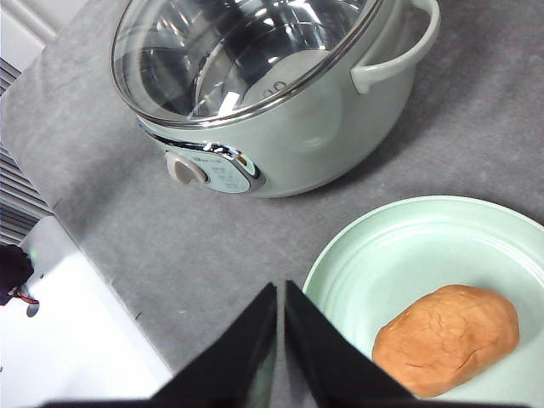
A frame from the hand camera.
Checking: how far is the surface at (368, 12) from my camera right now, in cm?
Its depth is about 24.2 centimeters.
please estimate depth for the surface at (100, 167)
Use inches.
Around 19.5 inches.
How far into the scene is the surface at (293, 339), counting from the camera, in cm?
Approximately 9.3 centimeters.
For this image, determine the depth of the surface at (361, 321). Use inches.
Around 11.6 inches.
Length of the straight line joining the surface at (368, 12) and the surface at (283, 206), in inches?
About 7.2 inches, straight-line.
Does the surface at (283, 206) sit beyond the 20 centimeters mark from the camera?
yep
